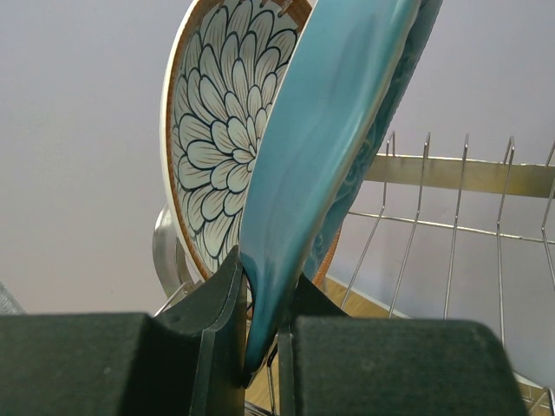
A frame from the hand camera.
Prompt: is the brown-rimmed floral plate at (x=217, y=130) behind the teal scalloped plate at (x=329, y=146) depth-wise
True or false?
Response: true

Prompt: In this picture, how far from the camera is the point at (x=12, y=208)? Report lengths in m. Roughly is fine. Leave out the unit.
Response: 0.40

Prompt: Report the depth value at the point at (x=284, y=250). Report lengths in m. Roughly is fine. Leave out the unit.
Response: 0.09

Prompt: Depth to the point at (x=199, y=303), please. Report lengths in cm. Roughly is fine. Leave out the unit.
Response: 8

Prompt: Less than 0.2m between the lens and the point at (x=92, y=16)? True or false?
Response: false

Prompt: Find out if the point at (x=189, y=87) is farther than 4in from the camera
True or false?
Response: true

